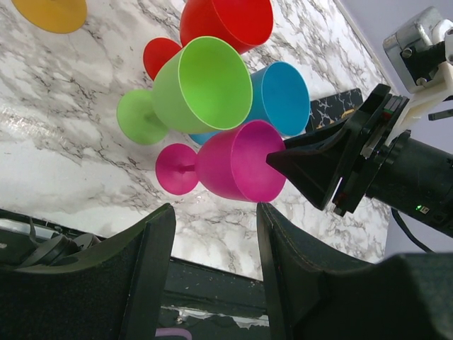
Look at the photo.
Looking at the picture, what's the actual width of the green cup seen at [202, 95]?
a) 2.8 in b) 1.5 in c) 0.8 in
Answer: a) 2.8 in
